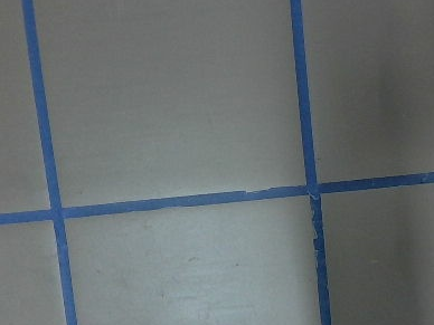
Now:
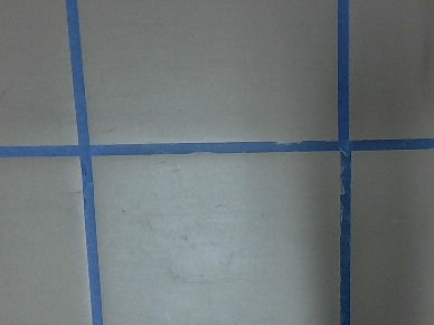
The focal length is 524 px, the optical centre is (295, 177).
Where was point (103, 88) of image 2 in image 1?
[71, 152]
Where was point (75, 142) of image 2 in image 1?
[47, 206]
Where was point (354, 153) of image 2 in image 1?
[323, 196]
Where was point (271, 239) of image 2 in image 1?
[248, 289]
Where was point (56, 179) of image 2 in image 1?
[30, 244]
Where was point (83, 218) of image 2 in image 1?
[59, 281]
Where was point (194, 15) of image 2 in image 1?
[154, 74]
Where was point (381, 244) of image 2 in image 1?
[360, 285]
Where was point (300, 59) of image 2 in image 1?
[261, 108]
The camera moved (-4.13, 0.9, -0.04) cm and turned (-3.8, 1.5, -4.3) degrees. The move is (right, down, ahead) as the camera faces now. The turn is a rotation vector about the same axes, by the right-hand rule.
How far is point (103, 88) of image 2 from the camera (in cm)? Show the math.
Same point in image 1: (71, 152)
Lens distortion: small
With the camera's turn undone = (71, 152) rotated by (3.8, -1.5, 4.3) degrees = (57, 99)
Disparity in x = 57 - 103 = -46 px
Pixels from centre = 57 - 295 = -238 px
Depth = (focal length * move right - pixels from centre * move ahead) / disparity = (524 * (-4.13) - (-238) * (-0.04)) / (-46) = (-2164.12 - 9.52) / (-46) = -2173.64 / (-46) = 47.3 cm
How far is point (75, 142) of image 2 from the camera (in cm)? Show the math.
Same point in image 1: (47, 206)
Lens distortion: small
With the camera's turn undone = (47, 206) rotated by (3.8, -1.5, 4.3) degrees = (30, 152)
Disparity in x = 30 - 75 = -45 px
Pixels from centre = 30 - 295 = -265 px
Depth = (focal length * move right - pixels from centre * move ahead) / disparity = (524 * (-4.13) - (-265) * (-0.04)) / (-45) = (-2164.12 - 10.6) / (-45) = -2174.72 / (-45) = 48.3 cm
